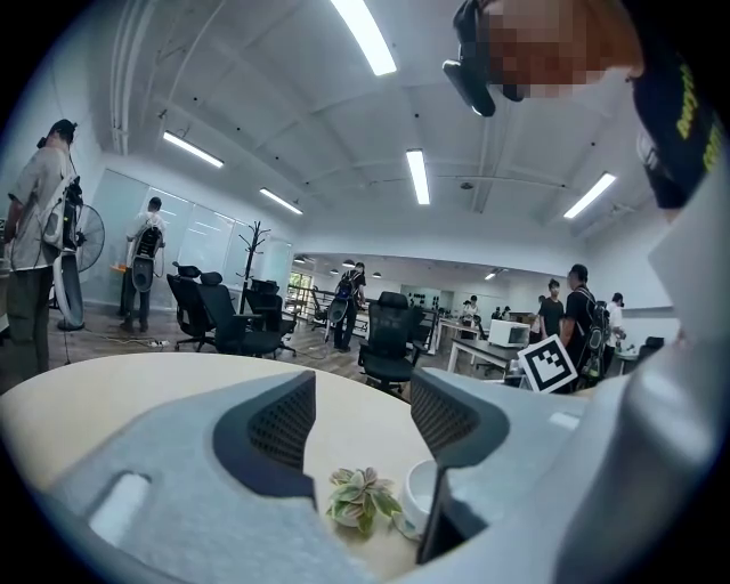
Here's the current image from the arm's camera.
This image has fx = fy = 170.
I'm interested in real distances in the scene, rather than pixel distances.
Operator: Calculate the distance from the spot at <241, 258> to the spot at <412, 288>.
Robot: Approximately 4.87 meters.
Operator: The spot at <478, 149> is how far from the camera?
Robot: Its depth is about 2.04 meters.
Operator: What is the true 3D distance from the spot at <478, 149> to the spot at <495, 258>?
Robot: It comes to 2.26 meters.
Operator: Give me the range from the camera to the spot at <495, 258>.
Robot: I'd estimate 3.26 meters.
